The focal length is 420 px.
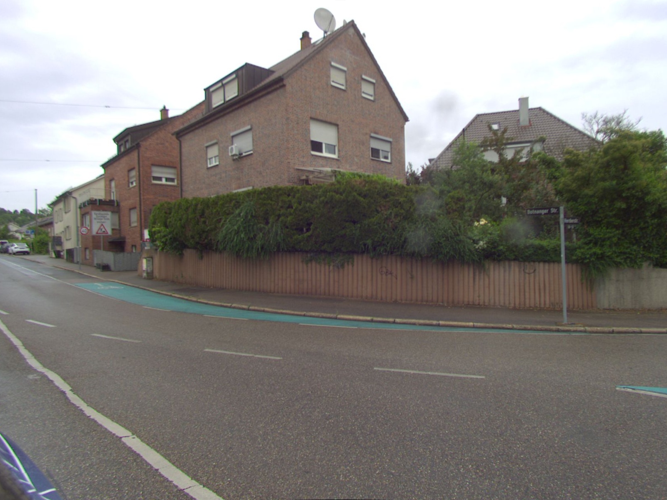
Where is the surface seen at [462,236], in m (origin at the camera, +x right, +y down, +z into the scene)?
(4.29, -0.44, 13.71)

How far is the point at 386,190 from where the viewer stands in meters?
14.2

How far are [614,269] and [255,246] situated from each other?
1280 centimetres

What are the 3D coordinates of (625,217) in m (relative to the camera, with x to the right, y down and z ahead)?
(9.83, -1.05, 13.80)

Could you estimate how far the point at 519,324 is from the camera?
10133 mm

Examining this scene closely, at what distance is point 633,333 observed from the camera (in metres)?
9.58

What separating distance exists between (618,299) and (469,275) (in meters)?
5.34

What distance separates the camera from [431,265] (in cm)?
1427

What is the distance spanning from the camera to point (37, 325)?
947cm

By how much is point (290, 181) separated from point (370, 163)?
557 cm

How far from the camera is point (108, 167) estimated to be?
3562 centimetres

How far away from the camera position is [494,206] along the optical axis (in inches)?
865

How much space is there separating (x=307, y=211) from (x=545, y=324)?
838 cm

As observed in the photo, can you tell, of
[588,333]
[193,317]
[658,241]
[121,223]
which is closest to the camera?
[588,333]

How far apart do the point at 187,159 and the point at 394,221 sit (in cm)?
1579

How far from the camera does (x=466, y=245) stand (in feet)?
45.1

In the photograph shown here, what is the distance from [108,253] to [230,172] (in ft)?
58.0

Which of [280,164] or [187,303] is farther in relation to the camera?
[280,164]

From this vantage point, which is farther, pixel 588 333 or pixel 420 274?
pixel 420 274

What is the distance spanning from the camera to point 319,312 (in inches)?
462

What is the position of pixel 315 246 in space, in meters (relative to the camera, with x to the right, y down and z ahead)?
(-0.66, -0.12, 15.01)

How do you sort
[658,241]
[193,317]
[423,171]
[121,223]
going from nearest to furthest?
[193,317] → [658,241] → [423,171] → [121,223]

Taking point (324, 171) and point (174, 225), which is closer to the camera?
point (324, 171)
